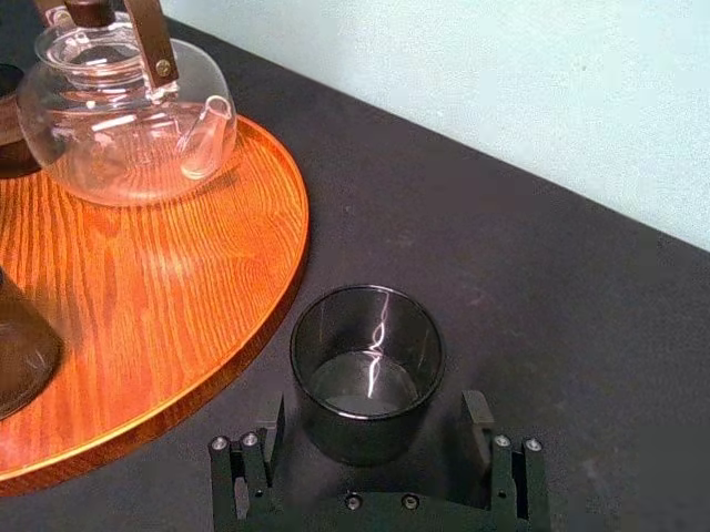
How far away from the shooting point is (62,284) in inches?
10.63

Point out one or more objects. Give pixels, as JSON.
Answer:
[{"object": "smoky glass", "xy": [366, 367]}]

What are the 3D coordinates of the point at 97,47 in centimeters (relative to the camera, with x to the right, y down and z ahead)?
(-16.3, -14.2, 27.1)

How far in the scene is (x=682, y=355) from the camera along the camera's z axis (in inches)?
9.81

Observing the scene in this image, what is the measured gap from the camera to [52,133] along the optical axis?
0.914 ft

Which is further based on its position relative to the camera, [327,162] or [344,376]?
[327,162]

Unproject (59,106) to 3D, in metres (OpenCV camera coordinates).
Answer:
(-0.188, -0.105, 0.273)

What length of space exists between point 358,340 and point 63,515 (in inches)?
6.06

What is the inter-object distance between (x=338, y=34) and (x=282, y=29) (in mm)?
80

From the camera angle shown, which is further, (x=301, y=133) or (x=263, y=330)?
(x=301, y=133)

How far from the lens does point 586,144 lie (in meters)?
0.325

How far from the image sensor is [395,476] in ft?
0.668

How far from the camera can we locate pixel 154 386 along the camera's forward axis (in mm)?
227

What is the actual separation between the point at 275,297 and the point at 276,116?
23.1 cm

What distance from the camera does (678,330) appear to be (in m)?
0.260

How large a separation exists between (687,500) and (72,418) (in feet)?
0.966

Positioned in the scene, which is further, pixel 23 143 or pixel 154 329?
pixel 23 143

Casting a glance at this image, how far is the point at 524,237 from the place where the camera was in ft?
1.018
